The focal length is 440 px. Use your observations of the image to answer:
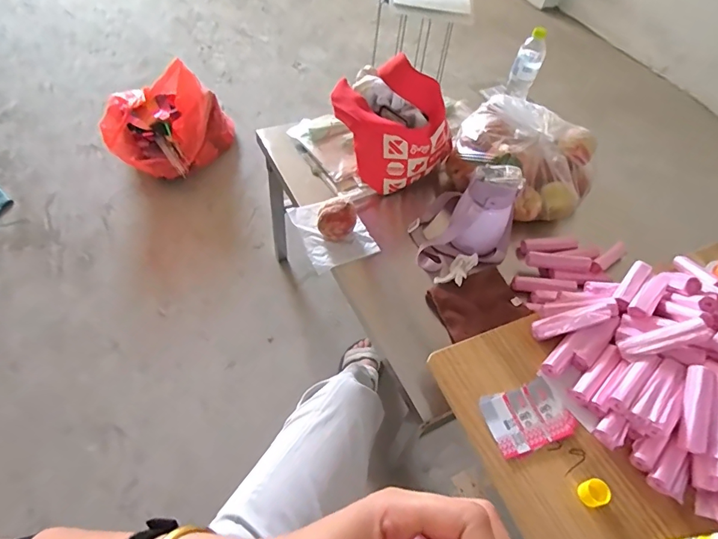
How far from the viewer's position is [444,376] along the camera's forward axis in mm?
667

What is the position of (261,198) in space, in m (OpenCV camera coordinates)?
(-0.356, -0.261, 1.633)

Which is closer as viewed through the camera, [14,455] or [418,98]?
[418,98]

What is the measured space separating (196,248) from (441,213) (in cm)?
84.5

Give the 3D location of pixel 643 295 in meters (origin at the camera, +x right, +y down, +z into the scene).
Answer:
(0.474, 0.044, 0.727)

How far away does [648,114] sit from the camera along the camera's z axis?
220.2 cm

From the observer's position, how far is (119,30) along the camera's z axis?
2216 millimetres

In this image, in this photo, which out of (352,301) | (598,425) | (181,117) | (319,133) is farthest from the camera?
(181,117)

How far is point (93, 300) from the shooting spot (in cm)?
133.8

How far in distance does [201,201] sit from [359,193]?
0.83 m

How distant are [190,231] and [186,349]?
1.399ft

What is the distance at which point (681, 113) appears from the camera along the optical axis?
83.51 inches

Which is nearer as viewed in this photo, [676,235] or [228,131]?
[228,131]

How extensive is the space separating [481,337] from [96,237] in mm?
1317

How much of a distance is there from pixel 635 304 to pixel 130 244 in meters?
1.39

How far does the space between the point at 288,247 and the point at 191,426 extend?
58.5cm

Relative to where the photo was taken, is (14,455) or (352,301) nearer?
(352,301)

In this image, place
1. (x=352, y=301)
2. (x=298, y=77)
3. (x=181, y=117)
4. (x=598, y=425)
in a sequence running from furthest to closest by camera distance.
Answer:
1. (x=298, y=77)
2. (x=181, y=117)
3. (x=352, y=301)
4. (x=598, y=425)

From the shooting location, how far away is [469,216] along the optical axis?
0.83 meters

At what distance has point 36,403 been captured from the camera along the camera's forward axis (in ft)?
3.78

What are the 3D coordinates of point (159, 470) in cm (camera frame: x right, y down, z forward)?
(-47.5, 48.1, 105.4)

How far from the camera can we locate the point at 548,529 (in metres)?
0.56

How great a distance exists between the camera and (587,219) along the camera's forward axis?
240.8 cm
